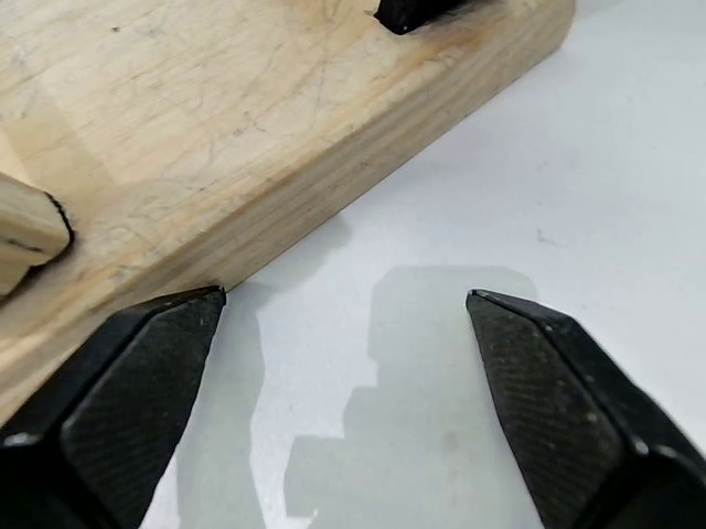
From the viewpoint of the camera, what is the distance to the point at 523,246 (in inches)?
4.30

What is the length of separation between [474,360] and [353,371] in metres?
0.036

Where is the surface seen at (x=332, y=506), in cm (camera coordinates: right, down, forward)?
(-0.5, 5.7, 8.5)

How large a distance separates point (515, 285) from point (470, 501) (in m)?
0.062

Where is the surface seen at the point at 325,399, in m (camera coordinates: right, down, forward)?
(-0.007, 0.033, 0.094)

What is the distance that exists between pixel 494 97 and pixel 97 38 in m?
0.149

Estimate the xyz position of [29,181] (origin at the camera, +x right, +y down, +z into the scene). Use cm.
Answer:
(-9.2, -2.9, 9.4)

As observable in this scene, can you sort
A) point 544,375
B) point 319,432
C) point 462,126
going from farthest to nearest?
point 462,126 → point 319,432 → point 544,375

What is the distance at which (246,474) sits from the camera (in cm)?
8.8

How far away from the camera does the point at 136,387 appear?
62 millimetres

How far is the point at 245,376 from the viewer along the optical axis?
9.8 cm

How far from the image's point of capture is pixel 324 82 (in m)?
0.103

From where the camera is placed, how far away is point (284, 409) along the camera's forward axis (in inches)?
3.69

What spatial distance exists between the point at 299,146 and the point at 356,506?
0.097m

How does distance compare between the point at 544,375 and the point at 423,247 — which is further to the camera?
the point at 423,247

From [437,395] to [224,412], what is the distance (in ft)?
0.196

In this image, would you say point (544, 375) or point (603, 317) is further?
point (603, 317)

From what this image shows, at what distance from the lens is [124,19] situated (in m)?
0.124

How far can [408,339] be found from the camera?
10.0 cm

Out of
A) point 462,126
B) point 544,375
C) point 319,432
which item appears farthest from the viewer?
point 462,126

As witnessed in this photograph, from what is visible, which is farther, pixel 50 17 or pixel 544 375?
pixel 50 17

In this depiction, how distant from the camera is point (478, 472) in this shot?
0.086 meters

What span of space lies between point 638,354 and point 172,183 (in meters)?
0.139
